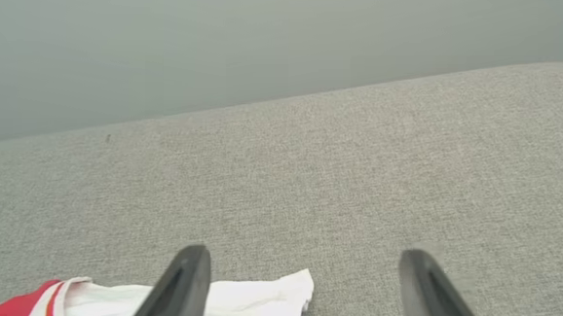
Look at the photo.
Looking at this photo, what's the depth of the spot at [508, 199]? (in mm)
=> 275 millimetres
Of the spot at [190, 263] and the spot at [537, 180], which has the smaller depth?
=> the spot at [190, 263]
100 millimetres — is the spot at [92, 286] closer than that to the camera? True or false?
=> false
Report the point-to-point distance between the spot at [92, 286] and the spot at [508, 199]. (in mm)
=> 236 millimetres
please estimate depth for the spot at [242, 188]
(in mm)
=> 313 millimetres
Camera-wise, the spot at [432, 228] or the spot at [408, 21], which is closer?
=> the spot at [432, 228]
